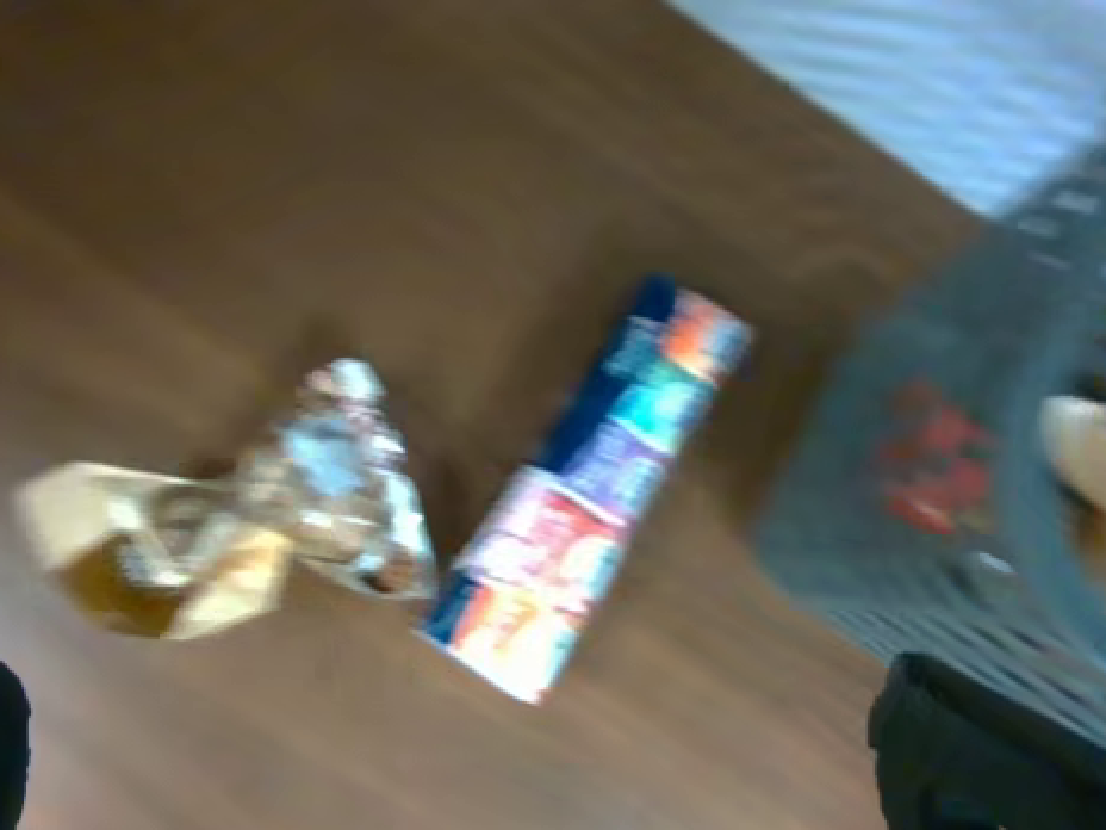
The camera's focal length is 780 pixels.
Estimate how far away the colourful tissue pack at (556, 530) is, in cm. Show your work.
Actual size ≈ 26.2 cm
Edge pixels: (476, 671), (694, 293)
Size in pixels = sqrt((694 - 476)^2 + (671 - 293)^2) = 436 px
Distance from the camera = focal length * actual size / size in pixels = 780 * 26.2 / 436 = 46.9 cm
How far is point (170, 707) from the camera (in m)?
0.443
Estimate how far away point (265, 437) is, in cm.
45.2
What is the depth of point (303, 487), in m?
0.432
